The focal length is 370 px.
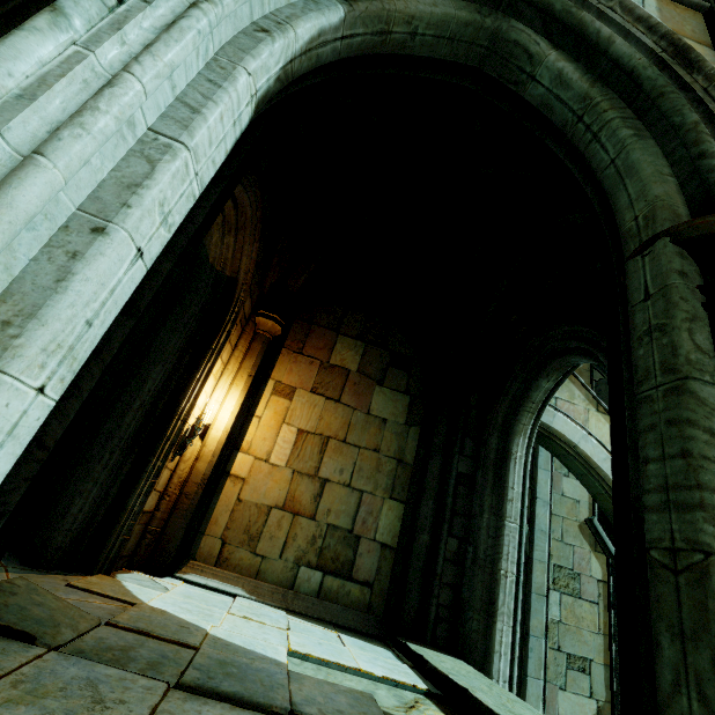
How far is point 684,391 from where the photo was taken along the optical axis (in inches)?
64.3

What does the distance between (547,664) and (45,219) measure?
42.7ft

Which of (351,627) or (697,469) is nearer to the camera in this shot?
(697,469)

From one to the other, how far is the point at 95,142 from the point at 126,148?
23 centimetres

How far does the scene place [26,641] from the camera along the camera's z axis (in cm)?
234

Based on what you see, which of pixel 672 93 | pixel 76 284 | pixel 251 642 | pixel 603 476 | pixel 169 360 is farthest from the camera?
pixel 603 476

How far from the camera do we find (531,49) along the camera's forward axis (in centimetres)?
265

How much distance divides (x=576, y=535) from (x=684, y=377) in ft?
38.5

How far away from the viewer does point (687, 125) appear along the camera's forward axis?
2195mm

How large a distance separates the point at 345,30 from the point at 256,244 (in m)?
3.92

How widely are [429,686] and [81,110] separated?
5.67 meters

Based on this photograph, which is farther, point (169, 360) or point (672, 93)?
point (169, 360)

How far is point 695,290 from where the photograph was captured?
1881 mm

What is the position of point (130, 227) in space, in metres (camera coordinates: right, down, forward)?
(-0.87, -0.50, 1.41)

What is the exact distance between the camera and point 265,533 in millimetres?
6260

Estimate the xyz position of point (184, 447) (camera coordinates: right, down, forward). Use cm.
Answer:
(-283, 147, 602)

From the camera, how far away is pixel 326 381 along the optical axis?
25.0 feet

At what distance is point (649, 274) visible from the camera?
2055mm

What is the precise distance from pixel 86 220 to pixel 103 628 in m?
3.31

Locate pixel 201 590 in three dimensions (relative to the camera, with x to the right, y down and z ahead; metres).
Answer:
(-2.28, 3.42, 5.39)

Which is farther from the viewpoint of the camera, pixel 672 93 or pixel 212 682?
pixel 212 682

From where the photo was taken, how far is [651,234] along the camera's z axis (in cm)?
214

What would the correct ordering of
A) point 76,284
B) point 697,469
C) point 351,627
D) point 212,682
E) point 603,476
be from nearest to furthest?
point 76,284, point 697,469, point 212,682, point 351,627, point 603,476
